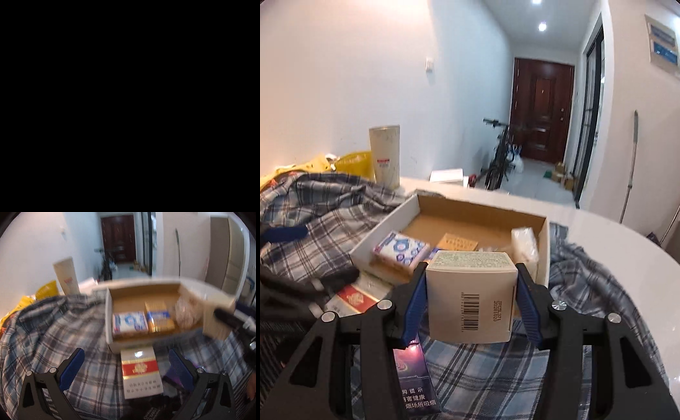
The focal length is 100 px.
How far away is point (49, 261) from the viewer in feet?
2.016

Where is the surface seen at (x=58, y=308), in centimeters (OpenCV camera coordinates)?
(-20.8, -2.3, 25.2)

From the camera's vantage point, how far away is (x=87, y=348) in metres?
0.194

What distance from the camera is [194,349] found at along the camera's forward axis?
17.1 cm

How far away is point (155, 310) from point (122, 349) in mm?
122

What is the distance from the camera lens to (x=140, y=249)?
9.199 ft

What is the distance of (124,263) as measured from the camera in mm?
3629

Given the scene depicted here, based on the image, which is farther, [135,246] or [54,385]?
[135,246]

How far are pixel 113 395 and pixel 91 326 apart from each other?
16.9 centimetres

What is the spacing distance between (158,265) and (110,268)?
4.419 feet

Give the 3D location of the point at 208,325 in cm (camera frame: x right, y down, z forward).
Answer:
(11.3, 1.2, 10.6)

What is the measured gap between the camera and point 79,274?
51.36 inches

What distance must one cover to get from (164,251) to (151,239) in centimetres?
107.2

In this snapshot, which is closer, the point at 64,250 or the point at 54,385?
the point at 54,385

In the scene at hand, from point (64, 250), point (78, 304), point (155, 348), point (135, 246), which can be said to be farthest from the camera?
point (135, 246)

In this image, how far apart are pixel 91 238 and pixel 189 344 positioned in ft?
8.456

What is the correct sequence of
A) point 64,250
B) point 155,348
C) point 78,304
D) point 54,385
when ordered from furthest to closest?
point 64,250 → point 78,304 → point 155,348 → point 54,385

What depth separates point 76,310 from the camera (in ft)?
0.916

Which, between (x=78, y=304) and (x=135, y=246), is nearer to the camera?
(x=78, y=304)

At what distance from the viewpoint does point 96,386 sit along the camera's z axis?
0.431 feet

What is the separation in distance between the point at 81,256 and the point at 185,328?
179.1 cm

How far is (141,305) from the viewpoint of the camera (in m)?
0.275

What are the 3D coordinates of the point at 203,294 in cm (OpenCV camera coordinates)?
(33.6, -9.9, 35.2)
